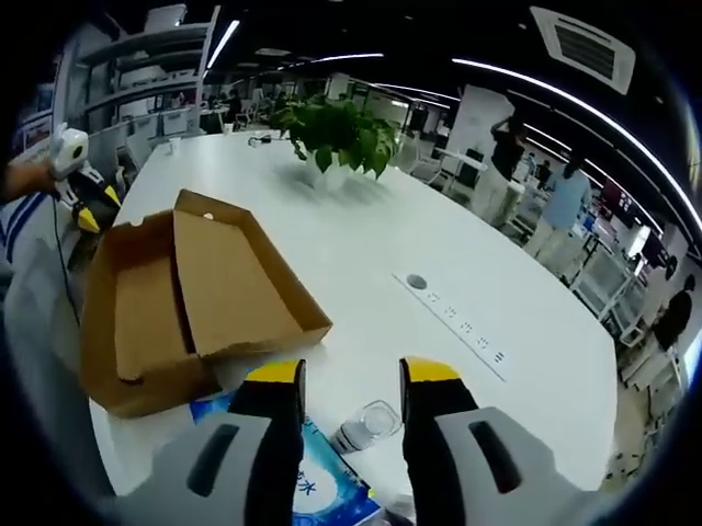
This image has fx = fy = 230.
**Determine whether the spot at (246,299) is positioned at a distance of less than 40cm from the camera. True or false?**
True

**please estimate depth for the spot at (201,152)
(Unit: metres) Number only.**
0.87

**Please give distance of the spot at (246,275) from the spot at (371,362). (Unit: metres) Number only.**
0.21

